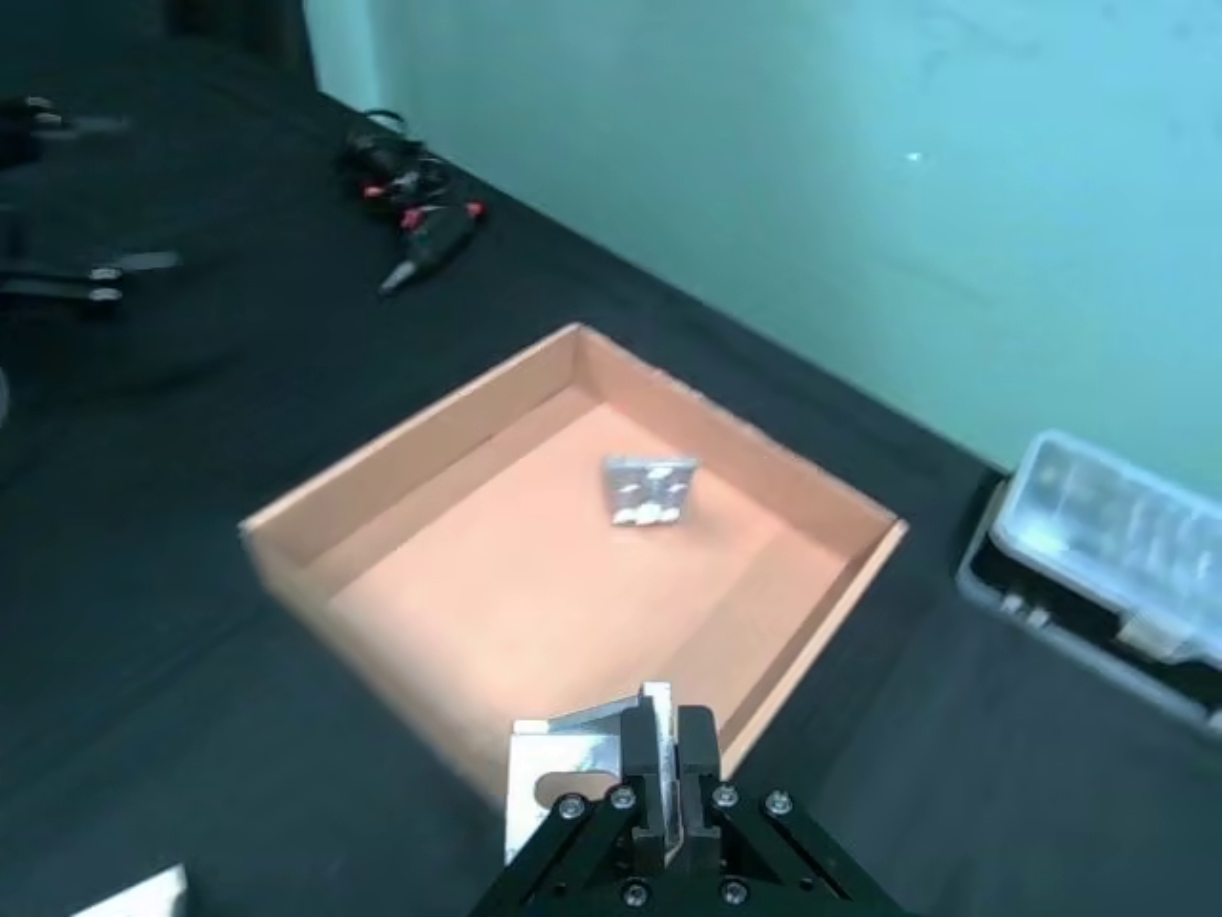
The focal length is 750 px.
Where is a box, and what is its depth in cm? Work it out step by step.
Position in the image: (461, 562)
Endpoints: (389, 432), (771, 715)
Size in pixels = sqrt((771 - 389)^2 + (715 - 432)^2) = 475 px
True size: about 19.9 cm
Distance from the camera = focal length * true size / size in pixels = 750 * 19.9 / 475 = 31.4 cm
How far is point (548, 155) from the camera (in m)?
0.906
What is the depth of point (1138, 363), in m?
0.602
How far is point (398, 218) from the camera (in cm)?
52.0
